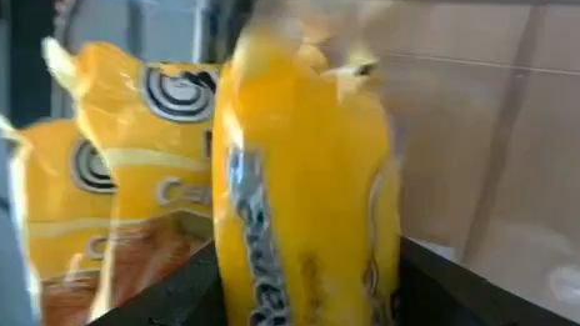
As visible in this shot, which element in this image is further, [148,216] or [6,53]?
[6,53]

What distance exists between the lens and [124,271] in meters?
0.11

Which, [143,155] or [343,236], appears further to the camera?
[143,155]

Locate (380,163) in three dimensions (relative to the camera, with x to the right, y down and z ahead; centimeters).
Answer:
(1.7, 0.0, 7.8)

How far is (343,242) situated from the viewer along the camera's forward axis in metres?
0.08

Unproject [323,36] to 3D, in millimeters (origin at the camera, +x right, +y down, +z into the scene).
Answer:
(16, -64, 208)

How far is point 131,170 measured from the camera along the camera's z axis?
108 millimetres

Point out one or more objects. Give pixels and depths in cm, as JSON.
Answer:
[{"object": "yellow noodle packet", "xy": [308, 235], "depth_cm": 7.5}]

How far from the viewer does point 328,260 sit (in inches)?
2.99

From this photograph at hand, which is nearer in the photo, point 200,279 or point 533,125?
point 200,279

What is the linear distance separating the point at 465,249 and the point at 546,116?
0.210 ft

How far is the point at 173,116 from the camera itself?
0.11 m

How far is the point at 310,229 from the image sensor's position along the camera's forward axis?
0.245 ft

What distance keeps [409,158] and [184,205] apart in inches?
4.61

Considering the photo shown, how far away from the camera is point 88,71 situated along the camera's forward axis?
109 millimetres

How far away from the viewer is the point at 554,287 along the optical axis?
0.551ft

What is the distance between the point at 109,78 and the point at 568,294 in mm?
188
